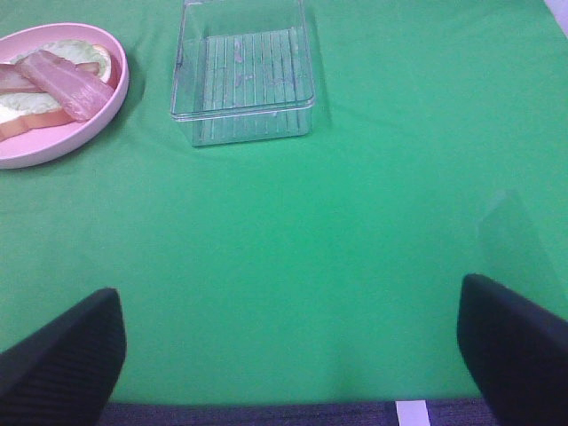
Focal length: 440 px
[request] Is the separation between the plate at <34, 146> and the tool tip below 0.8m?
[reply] Yes.
